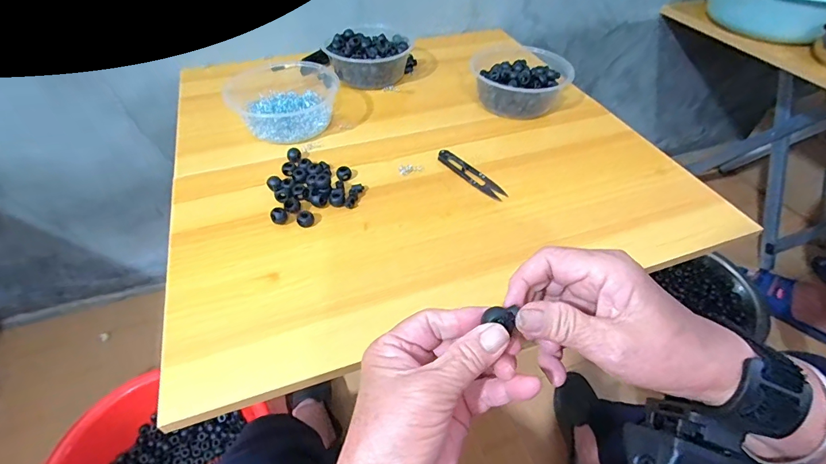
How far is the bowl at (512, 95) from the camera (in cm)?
57.8
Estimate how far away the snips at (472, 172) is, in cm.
48.1
